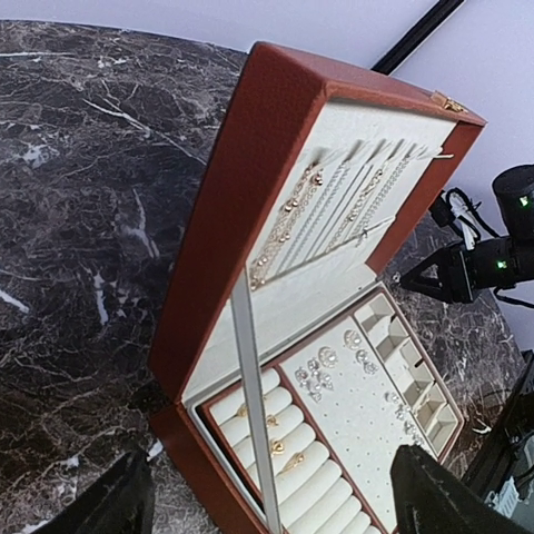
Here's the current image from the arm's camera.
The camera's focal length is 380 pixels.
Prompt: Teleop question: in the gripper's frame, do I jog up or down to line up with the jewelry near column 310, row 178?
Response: up

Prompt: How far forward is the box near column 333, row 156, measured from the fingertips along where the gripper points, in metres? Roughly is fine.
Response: 0.10 m

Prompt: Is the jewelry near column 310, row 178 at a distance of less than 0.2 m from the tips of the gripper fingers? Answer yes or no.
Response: yes

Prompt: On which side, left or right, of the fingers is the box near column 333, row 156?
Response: right

